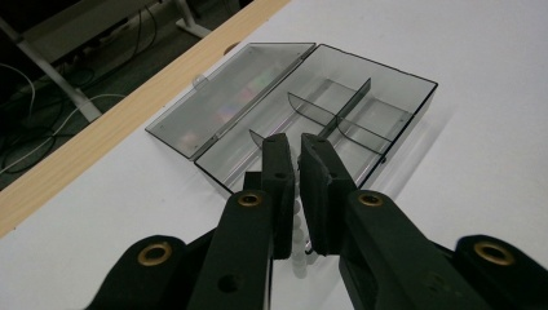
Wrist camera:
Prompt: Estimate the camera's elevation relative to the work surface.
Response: It's 22.6 cm up.

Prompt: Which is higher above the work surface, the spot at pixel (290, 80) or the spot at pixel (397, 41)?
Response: It's the spot at pixel (290, 80).

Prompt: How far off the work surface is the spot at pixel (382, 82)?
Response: Its height is 2.5 cm.

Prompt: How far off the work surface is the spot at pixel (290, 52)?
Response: Its height is 1.8 cm.

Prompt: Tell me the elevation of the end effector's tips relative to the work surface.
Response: The tips are 13.3 cm up.

